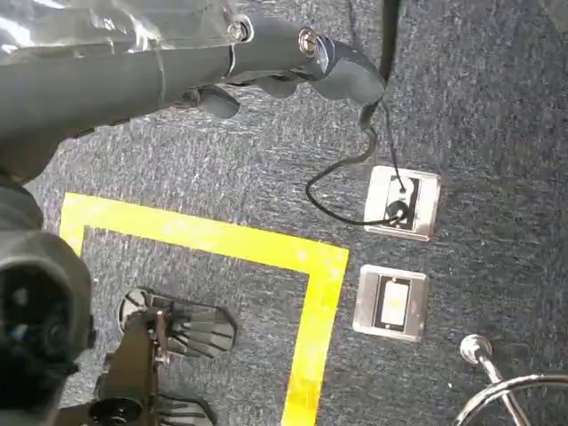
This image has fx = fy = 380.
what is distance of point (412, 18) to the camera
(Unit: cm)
66.9

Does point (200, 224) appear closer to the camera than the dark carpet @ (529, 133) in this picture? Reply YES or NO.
NO.

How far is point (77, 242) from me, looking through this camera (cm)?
80.8

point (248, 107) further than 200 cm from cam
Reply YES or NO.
NO.

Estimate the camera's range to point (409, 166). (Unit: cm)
66.5

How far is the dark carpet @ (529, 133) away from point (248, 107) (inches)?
19.4

